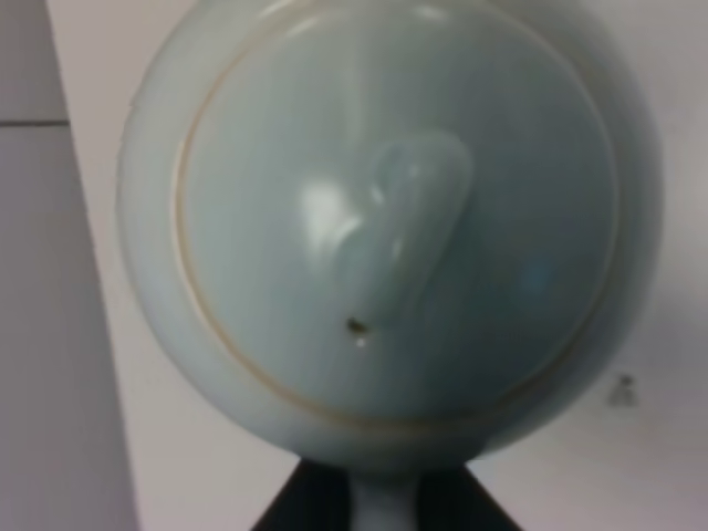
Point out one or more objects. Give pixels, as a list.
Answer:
- knobbed lid (409, 222)

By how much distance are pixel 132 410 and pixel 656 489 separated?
276 mm

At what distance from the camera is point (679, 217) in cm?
23.3

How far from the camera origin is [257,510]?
0.358 meters

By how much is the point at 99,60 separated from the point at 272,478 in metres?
0.231

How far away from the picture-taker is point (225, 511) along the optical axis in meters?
0.369

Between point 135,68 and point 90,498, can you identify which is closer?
point 135,68

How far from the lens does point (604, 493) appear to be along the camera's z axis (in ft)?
0.877

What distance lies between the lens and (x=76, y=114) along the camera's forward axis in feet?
1.171

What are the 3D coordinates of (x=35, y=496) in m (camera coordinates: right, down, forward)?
(-0.210, 0.146, 0.439)

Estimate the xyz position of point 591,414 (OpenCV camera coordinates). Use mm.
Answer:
(90, 56, 263)

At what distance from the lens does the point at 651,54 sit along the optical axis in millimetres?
227

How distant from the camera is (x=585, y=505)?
272 millimetres

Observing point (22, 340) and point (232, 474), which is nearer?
point (232, 474)

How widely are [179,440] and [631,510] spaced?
234 mm

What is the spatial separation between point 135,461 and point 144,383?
0.050m

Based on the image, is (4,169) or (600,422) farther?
(4,169)

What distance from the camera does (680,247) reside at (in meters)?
0.235
